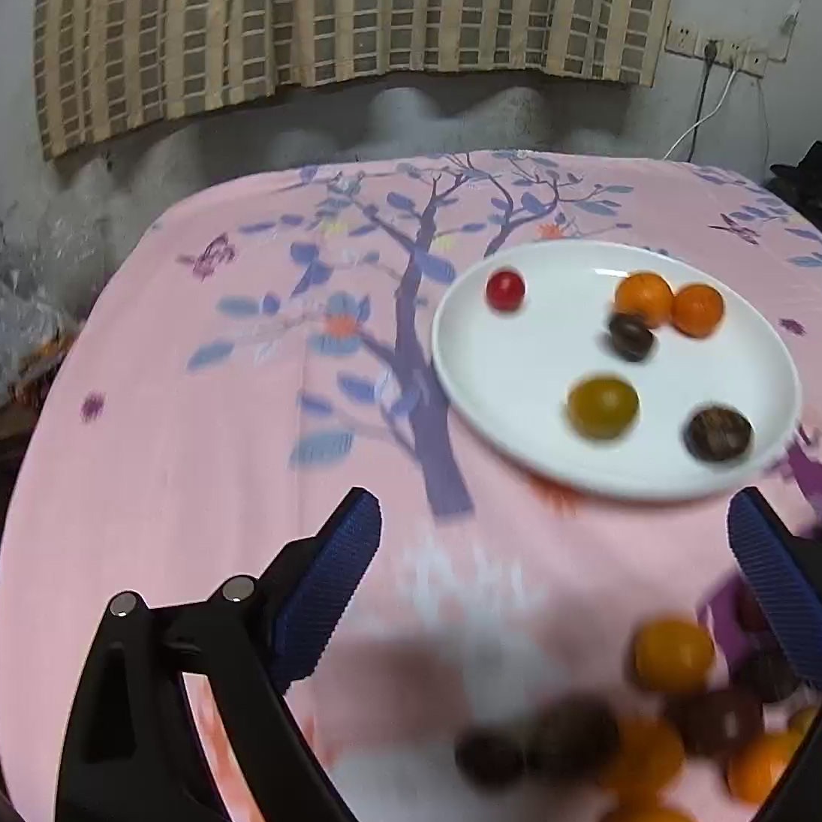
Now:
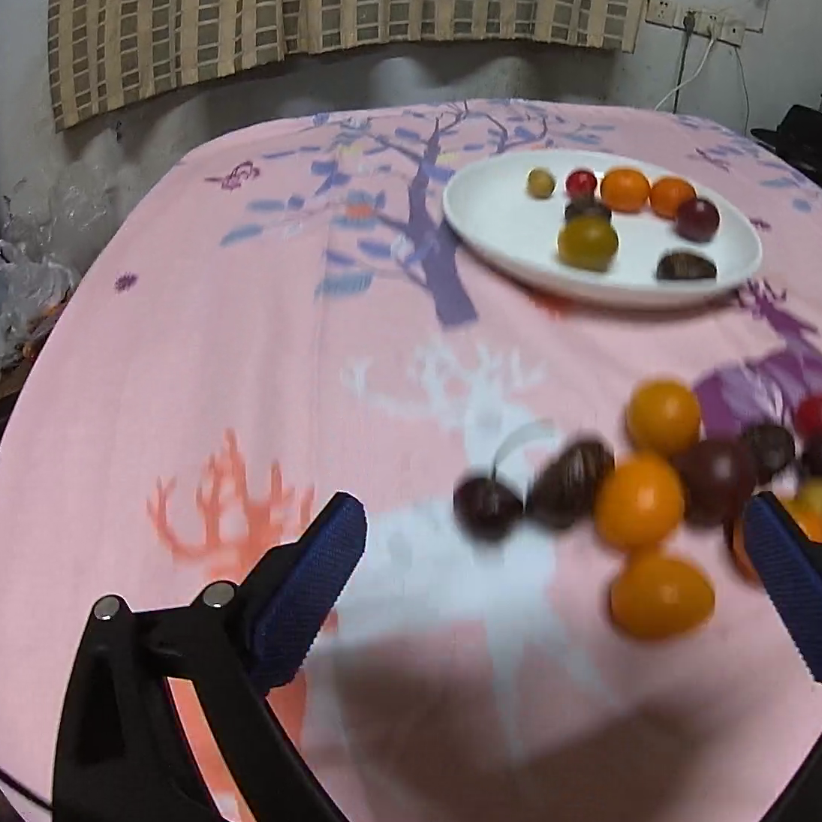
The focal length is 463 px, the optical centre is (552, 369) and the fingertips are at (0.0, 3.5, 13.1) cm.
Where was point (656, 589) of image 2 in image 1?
out of view
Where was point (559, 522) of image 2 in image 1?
[560, 783]
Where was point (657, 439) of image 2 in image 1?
[663, 683]
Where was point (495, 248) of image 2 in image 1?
[488, 420]
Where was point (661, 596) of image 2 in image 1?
out of view
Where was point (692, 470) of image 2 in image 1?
[696, 721]
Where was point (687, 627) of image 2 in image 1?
out of view
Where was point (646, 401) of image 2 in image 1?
[655, 645]
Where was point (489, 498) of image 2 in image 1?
[492, 758]
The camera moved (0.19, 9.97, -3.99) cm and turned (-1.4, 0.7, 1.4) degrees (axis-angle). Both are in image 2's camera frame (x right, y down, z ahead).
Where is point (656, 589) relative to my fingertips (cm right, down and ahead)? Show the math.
Same point in image 1: out of view, so can't triangulate
Depth by eye ≈ 14.3 cm
Right of the camera ≈ 3.5 cm
Down from the camera ≈ 7.6 cm
From the fingertips = (right, down, depth) - fingertips = (3.5, 7.6, 14.3) - (0.0, 3.5, 13.1) = (3.5, 4.1, 1.2) cm
Between the fingers? no
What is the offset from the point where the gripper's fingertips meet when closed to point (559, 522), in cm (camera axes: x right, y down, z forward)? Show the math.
Same point in image 1: (560, 783)
Lens distortion: too large to triangulate
Depth by eye ≈ 17.2 cm
Right of the camera ≈ 0.3 cm
Down from the camera ≈ 5.9 cm
From the fingertips = (right, down, depth) - fingertips = (0.3, 5.9, 17.2) - (0.0, 3.5, 13.1) = (0.3, 2.4, 4.1) cm
Between the fingers? no
